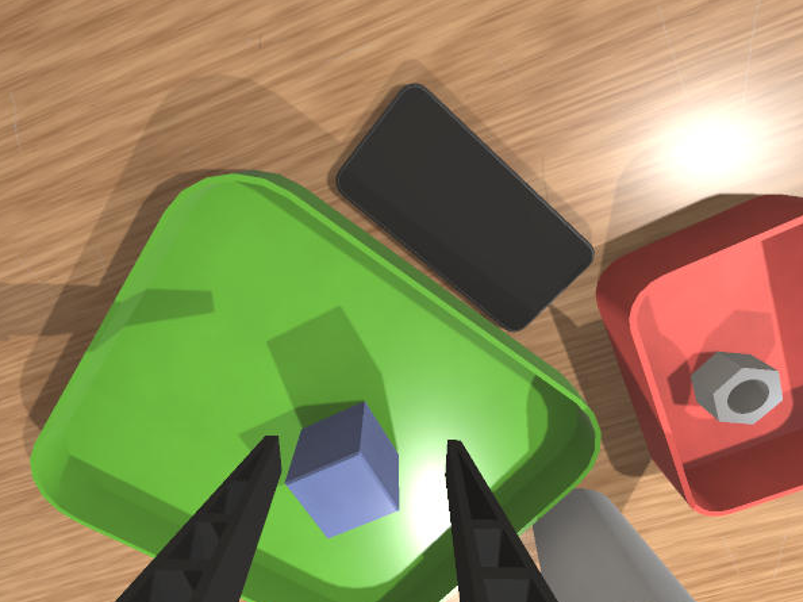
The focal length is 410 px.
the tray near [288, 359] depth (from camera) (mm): 264
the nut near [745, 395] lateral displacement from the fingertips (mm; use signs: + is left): -233
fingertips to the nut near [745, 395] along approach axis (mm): 133
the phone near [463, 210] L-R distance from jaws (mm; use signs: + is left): -45
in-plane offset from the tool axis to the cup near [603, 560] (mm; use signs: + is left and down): [-132, 149]
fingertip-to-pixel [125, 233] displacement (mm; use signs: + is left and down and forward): [149, -35, 137]
